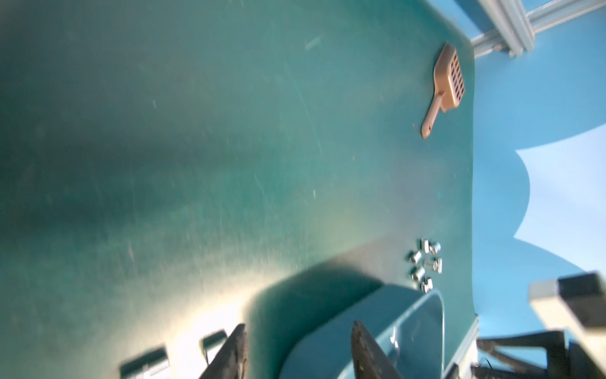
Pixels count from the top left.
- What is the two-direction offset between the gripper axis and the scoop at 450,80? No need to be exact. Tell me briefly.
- Just 26 cm right and 9 cm up.
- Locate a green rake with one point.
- I don't see a green rake.
